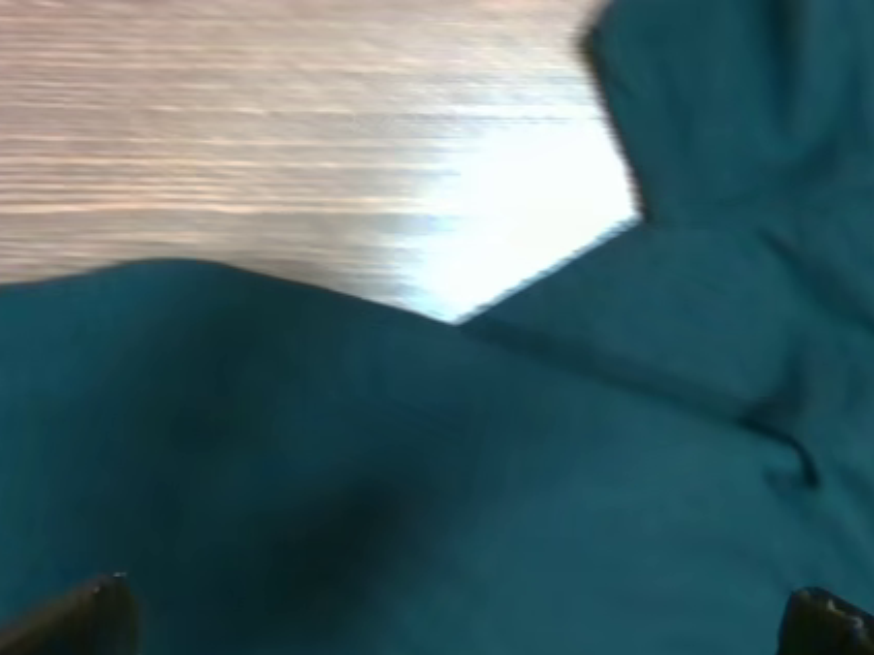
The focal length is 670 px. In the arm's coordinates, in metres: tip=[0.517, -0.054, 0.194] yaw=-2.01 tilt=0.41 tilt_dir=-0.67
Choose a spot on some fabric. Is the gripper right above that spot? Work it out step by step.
Fabric: at (467, 534)
Going straight down, the gripper lands at: (415, 427)
Offset right in the image ≈ 0.023 m
Offset up in the image ≈ -0.047 m
Image right, in the arm's axes = (cos(yaw), sin(yaw)) = (cos(-2.01), sin(-2.01)) = (-0.425, -0.905)
Image up, in the arm's axes = (-sin(yaw), cos(yaw)) = (0.905, -0.425)
Move = offset right · image right + offset up · image up = 0.023 · (-0.425, -0.905) + (-0.047) · (0.905, -0.425) = (-0.052, -0.001) m
Target = tip + move = (0.517, -0.054) + (-0.052, -0.001) = (0.465, -0.055) m
Distance to move = √((-0.052)² + (-0.001)²) = 0.052 m
Lined up (within 0.02 m)? 0.052 ≥ 0.02, so no
